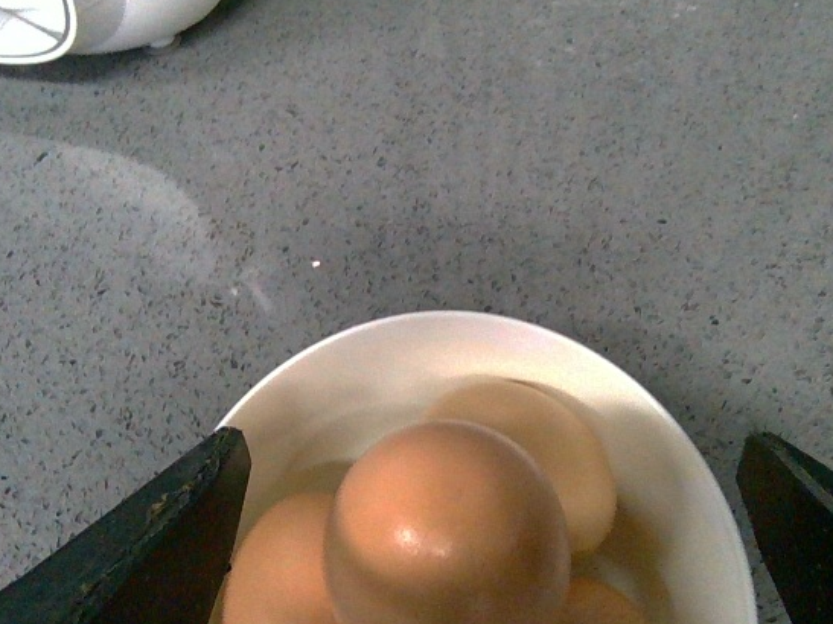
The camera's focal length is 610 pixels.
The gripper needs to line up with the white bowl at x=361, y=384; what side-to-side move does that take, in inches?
left by 1.0
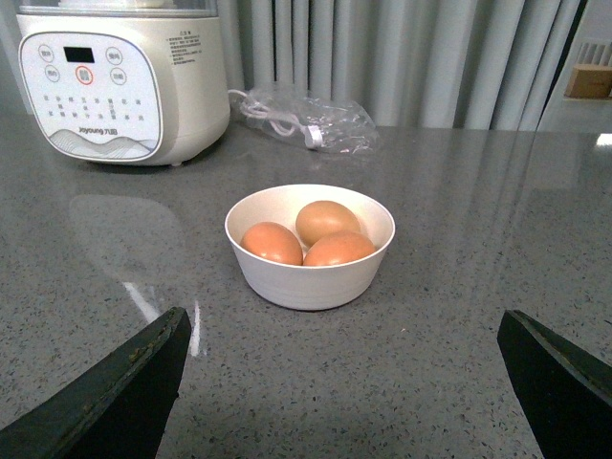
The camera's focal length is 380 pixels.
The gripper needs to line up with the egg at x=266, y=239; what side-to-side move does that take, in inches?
left by 1.4
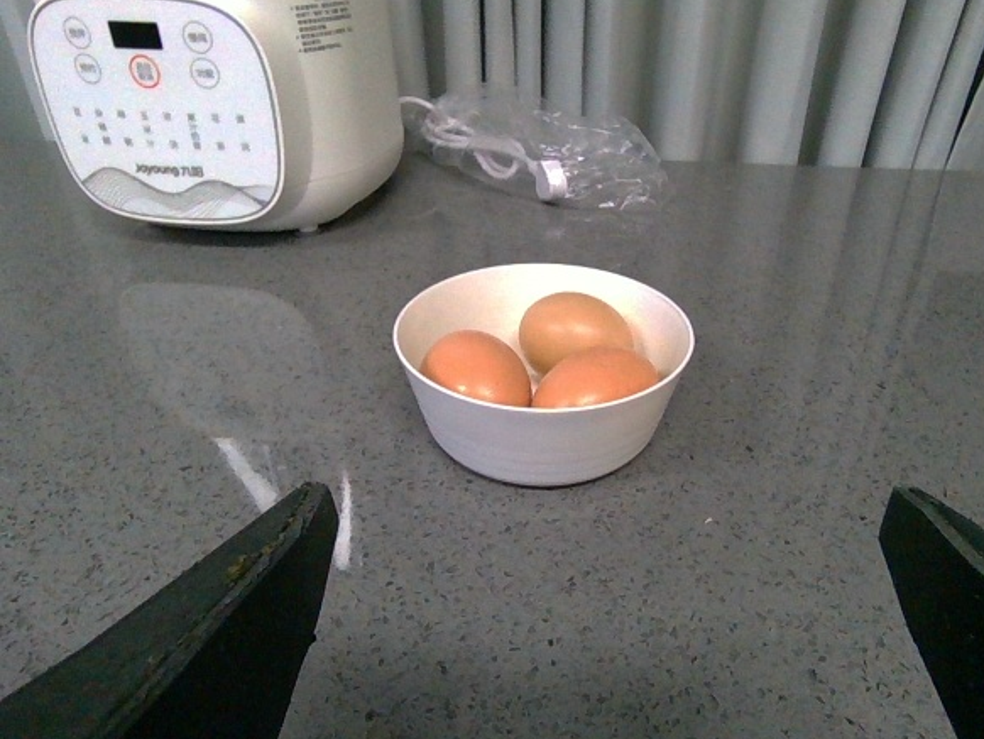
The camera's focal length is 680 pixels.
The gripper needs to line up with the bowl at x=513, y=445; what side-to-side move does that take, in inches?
left by 0.7
